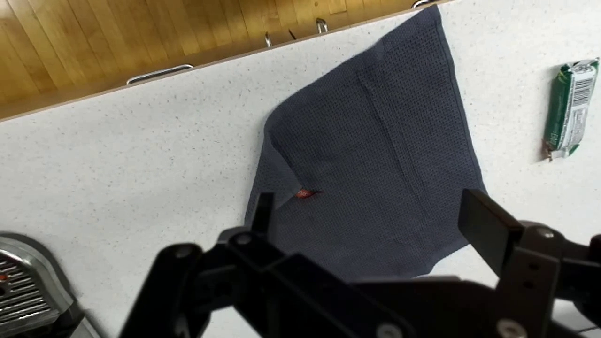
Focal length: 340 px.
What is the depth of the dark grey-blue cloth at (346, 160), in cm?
44.5
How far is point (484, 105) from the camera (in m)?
0.442
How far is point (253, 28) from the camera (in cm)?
117.5
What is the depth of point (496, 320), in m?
0.071
